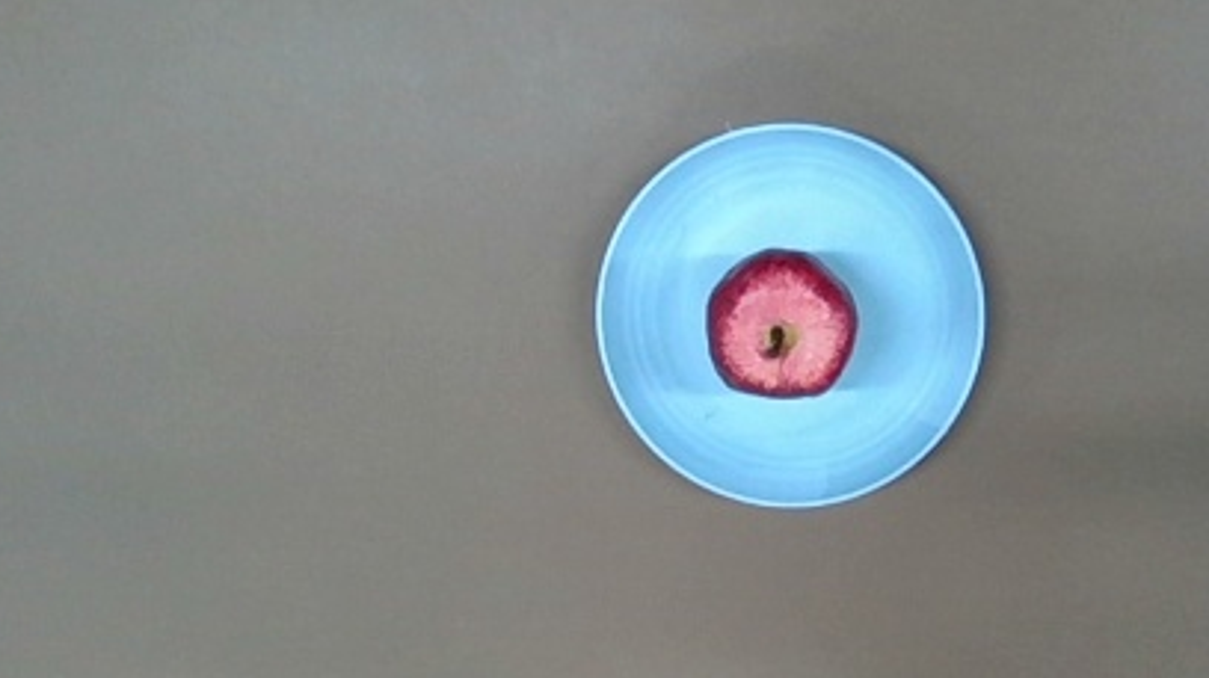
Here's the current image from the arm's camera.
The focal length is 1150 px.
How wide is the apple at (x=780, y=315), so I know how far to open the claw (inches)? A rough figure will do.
around 3 inches
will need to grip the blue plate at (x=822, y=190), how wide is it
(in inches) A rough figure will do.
around 8 inches
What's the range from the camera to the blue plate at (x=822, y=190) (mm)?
around 596 millimetres
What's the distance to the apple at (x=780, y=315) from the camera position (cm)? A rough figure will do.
around 53 centimetres
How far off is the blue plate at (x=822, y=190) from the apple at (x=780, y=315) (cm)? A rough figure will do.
around 10 centimetres
